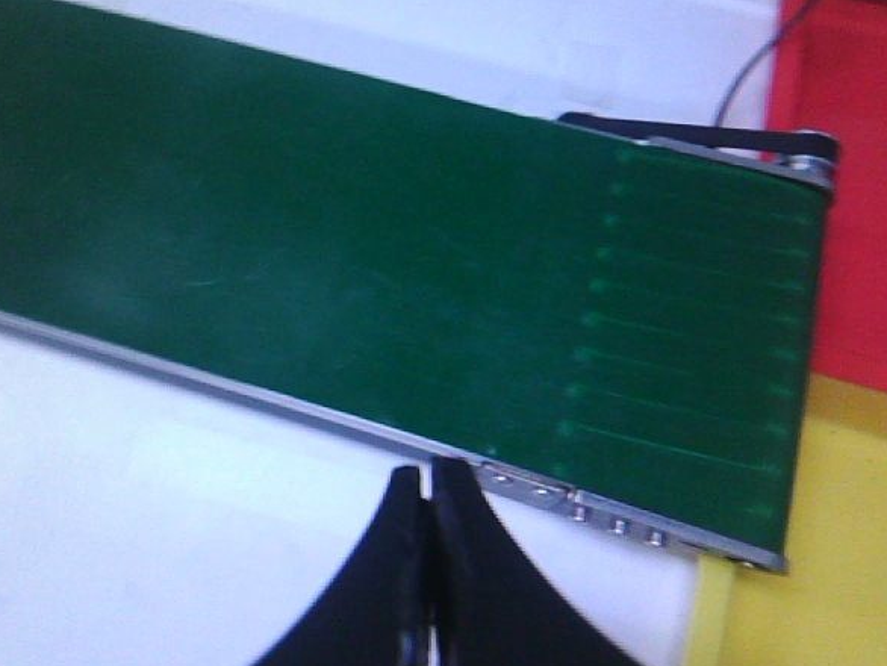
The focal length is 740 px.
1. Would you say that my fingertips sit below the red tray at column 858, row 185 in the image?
yes
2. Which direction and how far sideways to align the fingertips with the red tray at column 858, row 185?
right: 218 mm
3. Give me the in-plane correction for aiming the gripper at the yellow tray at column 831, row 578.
right: 173 mm, down: 150 mm
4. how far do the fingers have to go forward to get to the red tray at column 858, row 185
289 mm
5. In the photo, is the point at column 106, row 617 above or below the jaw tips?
below
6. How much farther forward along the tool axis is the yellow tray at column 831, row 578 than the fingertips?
170 mm
